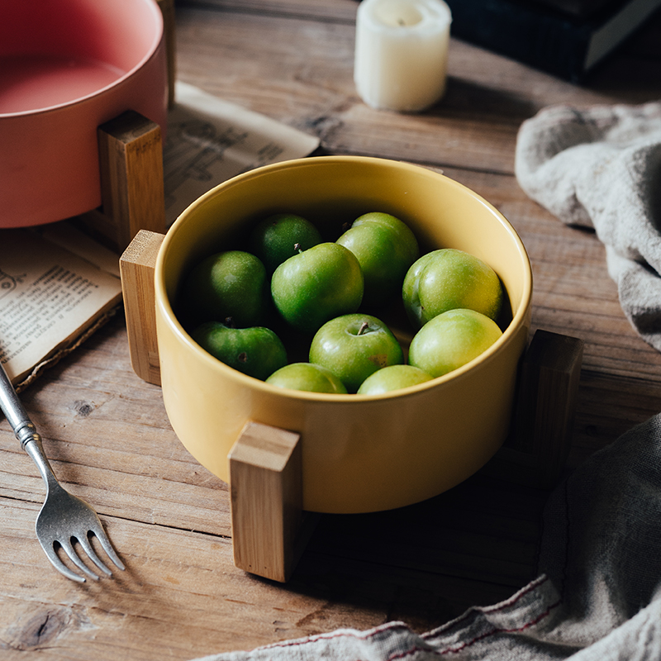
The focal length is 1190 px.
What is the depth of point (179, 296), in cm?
52.3
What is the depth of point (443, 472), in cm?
47.8
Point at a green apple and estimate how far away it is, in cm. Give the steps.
Location: (450, 286)
Endpoints: (401, 288), (500, 282)
Size in pixels = sqrt((500 - 401)^2 + (288 - 282)^2) = 99 px
Actual size: about 4.2 cm
Depth = focal length * actual size / size in pixels = 1190 * 4.2 / 99 = 50.5 cm
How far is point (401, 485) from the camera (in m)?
0.472
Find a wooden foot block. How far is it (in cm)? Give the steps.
Location: (268, 501)
Endpoints: (264, 425), (273, 579)
Size in pixels = sqrt((273 - 264)^2 + (579 - 425)^2) = 154 px
Actual size: about 5.9 cm
Depth = focal length * actual size / size in pixels = 1190 * 5.9 / 154 = 45.6 cm
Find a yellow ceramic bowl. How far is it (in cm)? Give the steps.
Location: (347, 424)
Endpoints: (218, 186), (463, 477)
Size in pixels = sqrt((463 - 218)^2 + (477 - 186)^2) = 380 px
Actual size: about 15.2 cm
Depth = focal length * actual size / size in pixels = 1190 * 15.2 / 380 = 47.6 cm
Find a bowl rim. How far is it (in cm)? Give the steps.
Location: (336, 397)
Endpoints: (154, 281), (528, 301)
Size in pixels = sqrt((528 - 154)^2 + (301 - 281)^2) = 375 px
Actual size: about 14.6 cm
Depth = focal length * actual size / size in pixels = 1190 * 14.6 / 375 = 46.3 cm
